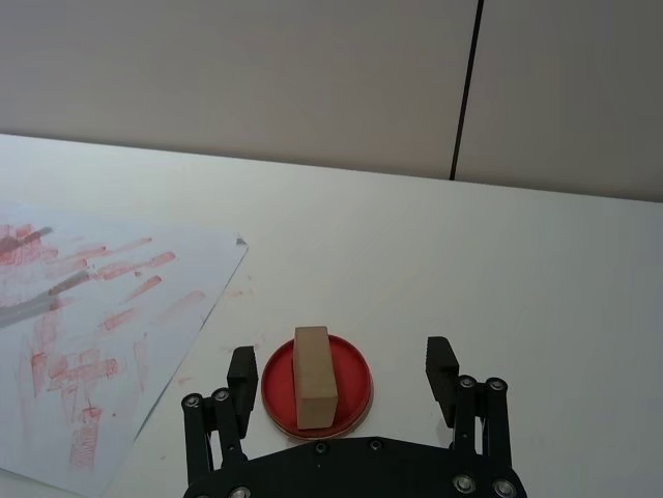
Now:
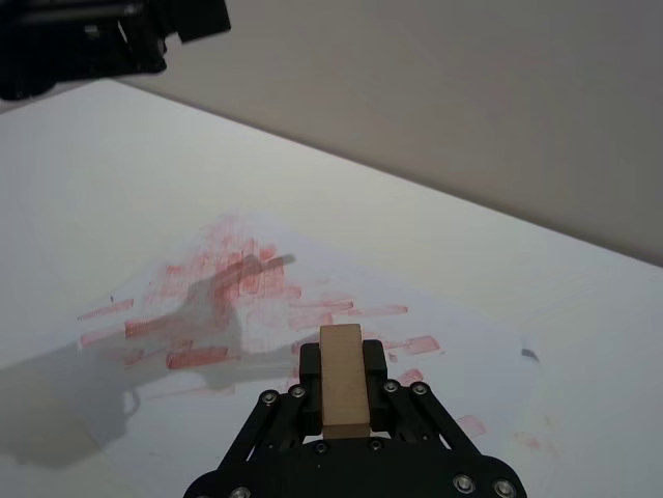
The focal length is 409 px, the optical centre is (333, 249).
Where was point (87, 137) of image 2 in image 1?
out of view
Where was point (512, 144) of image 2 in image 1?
[217, 102]
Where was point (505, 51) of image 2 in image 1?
[182, 31]
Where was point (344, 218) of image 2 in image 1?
[97, 190]
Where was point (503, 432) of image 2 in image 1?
[220, 293]
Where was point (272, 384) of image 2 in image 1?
[31, 320]
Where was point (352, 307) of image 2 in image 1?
[105, 250]
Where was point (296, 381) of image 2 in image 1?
[54, 311]
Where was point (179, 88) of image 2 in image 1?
out of view
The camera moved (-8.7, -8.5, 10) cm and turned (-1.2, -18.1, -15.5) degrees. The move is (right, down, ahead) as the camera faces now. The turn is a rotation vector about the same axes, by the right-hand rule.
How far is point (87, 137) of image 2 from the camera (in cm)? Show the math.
Match in image 1: out of view, so can't triangulate
Depth by eye ≈ 49.8 cm
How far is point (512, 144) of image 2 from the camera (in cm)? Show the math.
Match in image 1: (217, 102)
Lens distortion: small
With the camera's turn undone = (217, 102) rotated by (1.2, 18.1, 15.5) degrees = (391, 88)
Parallax in x = 391 - 512 = -121 px
Pixels from centre = 391 - 333 = 58 px
Depth = (focal length * move right - pixels from centre * move ahead) / parallax = (409 * (-8.7) - 58 * 10) / (-121) = (-3558.3 - 580) / (-121) = -4138.3 / (-121) = 34.2 cm
